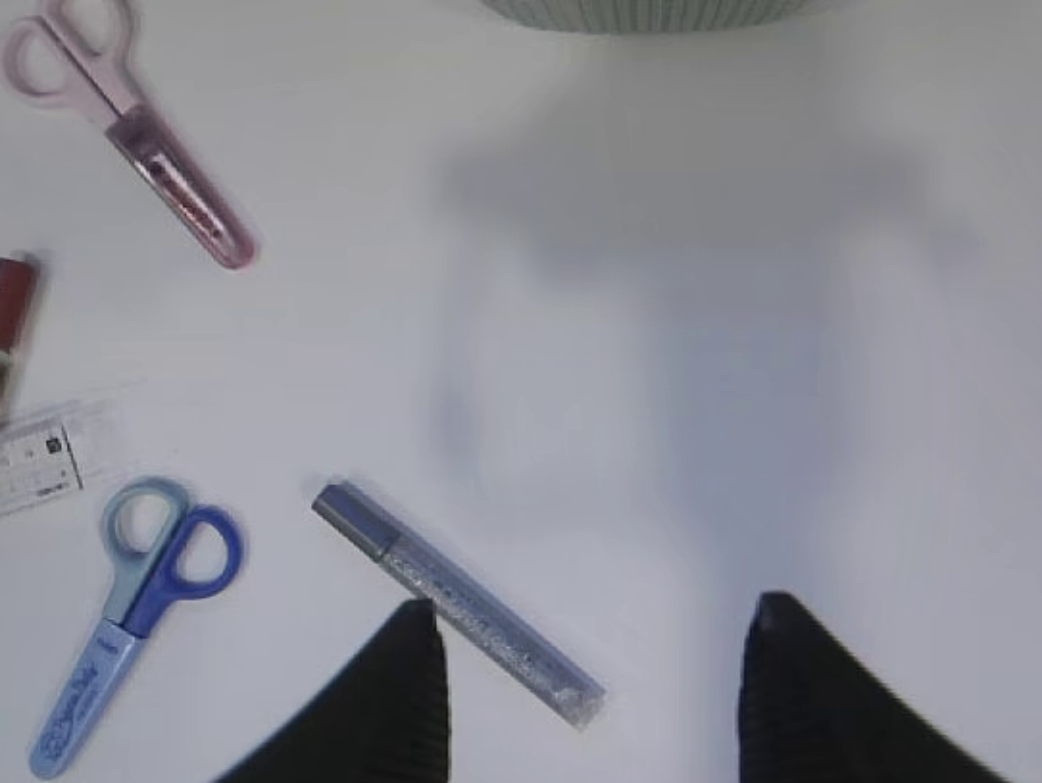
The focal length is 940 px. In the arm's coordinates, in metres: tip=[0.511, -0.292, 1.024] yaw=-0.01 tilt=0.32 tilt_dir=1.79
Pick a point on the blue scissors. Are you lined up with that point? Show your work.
Blue scissors: at (147, 585)
Going straight down, the gripper lands at: (622, 424)
Gap right in the picture ≈ -0.178 m
Gap up in the picture ≈ -0.061 m
Picture right, in the arm's axes = (cos(yaw), sin(yaw)) = (cos(-0.01), sin(-0.01)) = (1.000, -0.010)
Picture up, in the arm's axes = (-sin(yaw), cos(yaw)) = (0.010, 1.000)
Move = gap right · picture right + gap up · picture up = -0.178 · (1.000, -0.010) + (-0.061) · (0.010, 1.000) = (-0.179, -0.059) m
Goal = tip + move = (0.511, -0.292) + (-0.179, -0.059) = (0.332, -0.351) m
Distance to move = √((-0.179)² + (-0.059)²) = 0.188 m
Lined up (within 0.02 m)? 0.188 ≥ 0.02, so no
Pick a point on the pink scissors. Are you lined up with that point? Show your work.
Pink scissors: at (97, 87)
Going straight down, the gripper lands at: (622, 424)
Gap right in the picture ≈ -0.196 m
Gap up in the picture ≈ 0.125 m
Picture right, in the arm's axes = (cos(yaw), sin(yaw)) = (cos(-0.01), sin(-0.01)) = (1.000, -0.010)
Picture up, in the arm's axes = (-sin(yaw), cos(yaw)) = (0.010, 1.000)
Move = gap right · picture right + gap up · picture up = -0.196 · (1.000, -0.010) + 0.125 · (0.010, 1.000) = (-0.195, 0.127) m
Goal = tip + move = (0.511, -0.292) + (-0.195, 0.127) = (0.316, -0.165) m
Distance to move = √((-0.195)² + 0.127²) = 0.233 m
Lined up (within 0.02 m)? 0.233 ≥ 0.02, so no
